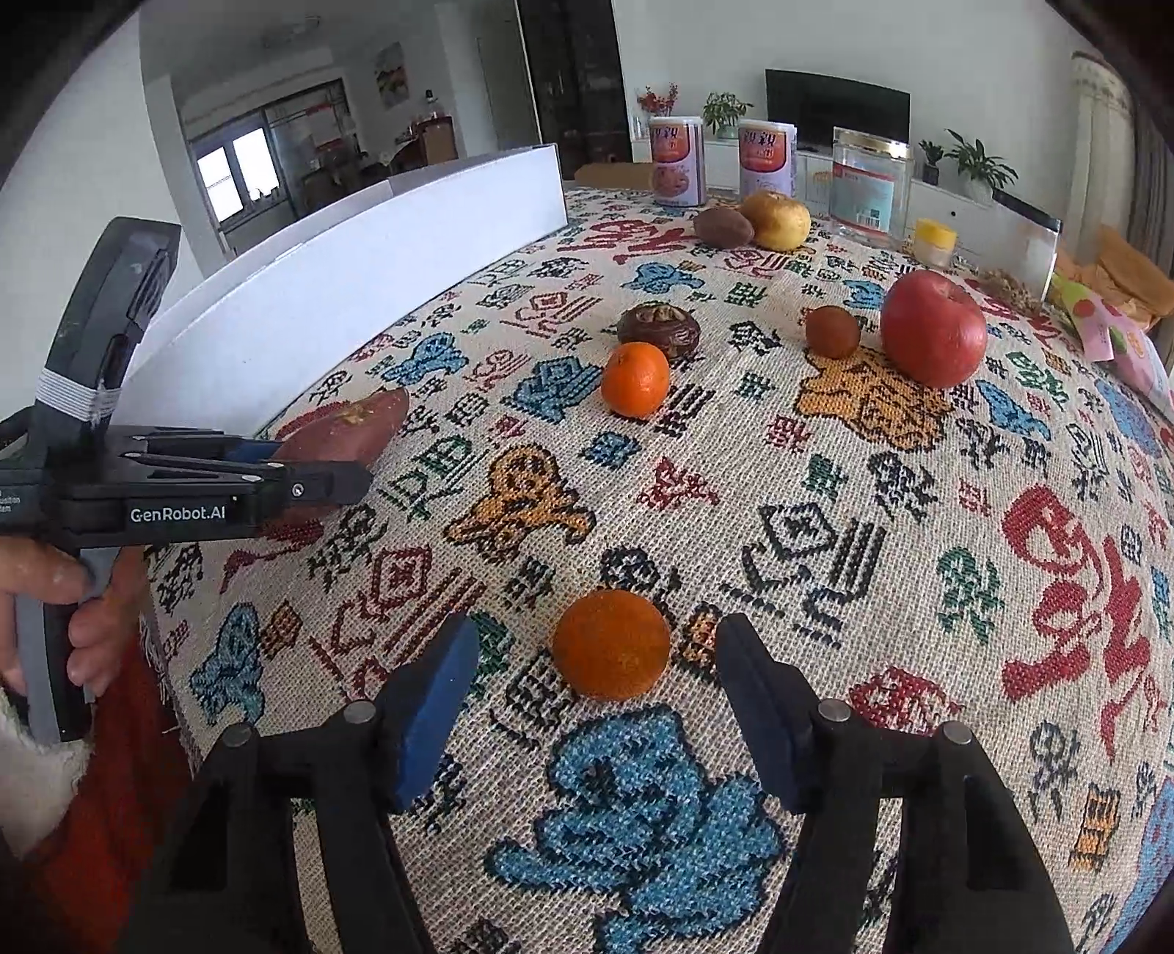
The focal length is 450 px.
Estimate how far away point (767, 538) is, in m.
0.15
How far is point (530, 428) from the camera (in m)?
0.20
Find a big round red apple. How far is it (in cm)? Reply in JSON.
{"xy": [931, 326], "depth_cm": 16.3}
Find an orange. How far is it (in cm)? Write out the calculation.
Position in the image: (609, 647)
Edges: (552, 645), (669, 645)
Span in pixels = 669 - 552 = 117 px
Real span ≈ 3.1 cm
Depth = focal length * real span / span in pixels = 450 * 3.1 / 117 = 11.9 cm
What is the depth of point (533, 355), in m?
0.24
